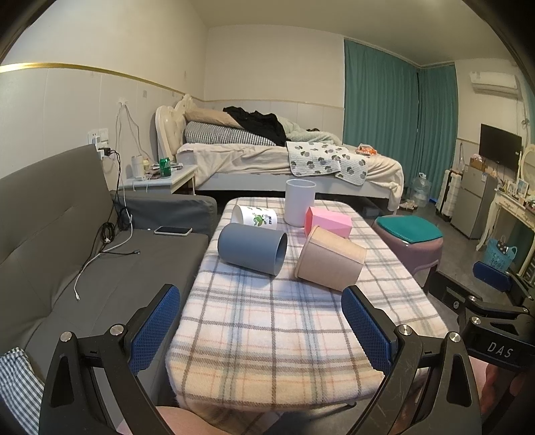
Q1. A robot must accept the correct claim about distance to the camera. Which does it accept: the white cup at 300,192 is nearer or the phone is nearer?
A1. The white cup is nearer

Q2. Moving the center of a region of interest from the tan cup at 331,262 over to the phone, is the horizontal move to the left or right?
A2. Left

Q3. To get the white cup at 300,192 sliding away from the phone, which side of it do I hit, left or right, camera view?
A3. Left

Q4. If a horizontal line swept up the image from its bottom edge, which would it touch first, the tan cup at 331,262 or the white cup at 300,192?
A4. The tan cup

